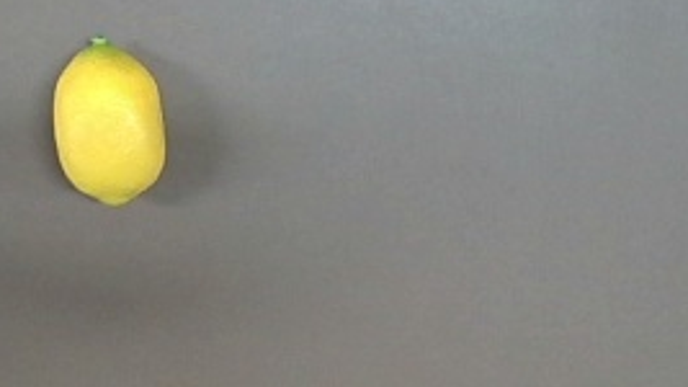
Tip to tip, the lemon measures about 0.090 m.
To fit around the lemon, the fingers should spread 0.058 m.
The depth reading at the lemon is 0.539 m.
